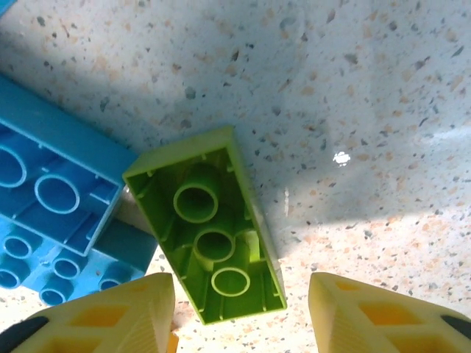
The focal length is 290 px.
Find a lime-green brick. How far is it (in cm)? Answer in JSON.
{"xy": [210, 224], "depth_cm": 8.9}
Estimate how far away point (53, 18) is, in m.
0.083
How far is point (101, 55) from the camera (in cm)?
8.7
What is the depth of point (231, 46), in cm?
8.5
